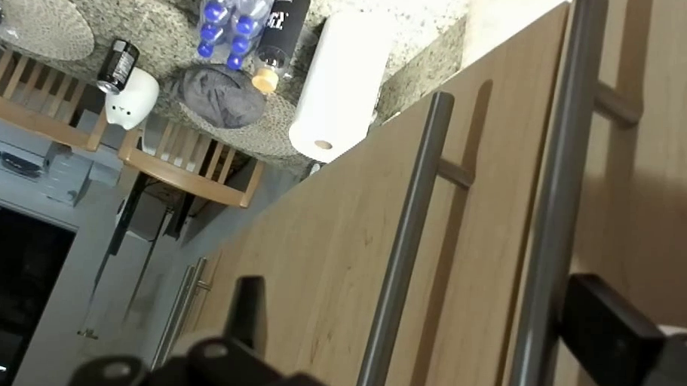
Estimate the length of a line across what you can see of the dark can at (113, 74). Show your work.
Actual span ≈ 12.9 cm
Endpoints: (105, 92), (128, 43)
Span in the image = √((128 - 105)² + (92 - 43)²) = 54 px
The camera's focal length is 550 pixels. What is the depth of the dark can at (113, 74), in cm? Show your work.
Distance = focal length · actual span / span in the image = 550 · 12.9 / 54 = 131.4 cm
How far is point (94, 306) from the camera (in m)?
4.250
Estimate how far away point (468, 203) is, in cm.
27.7
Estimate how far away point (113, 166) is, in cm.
448.1
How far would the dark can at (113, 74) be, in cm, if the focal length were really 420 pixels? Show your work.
Distance = focal length · actual span / span in the image = 420 · 12.9 / 54 = 100.3 cm
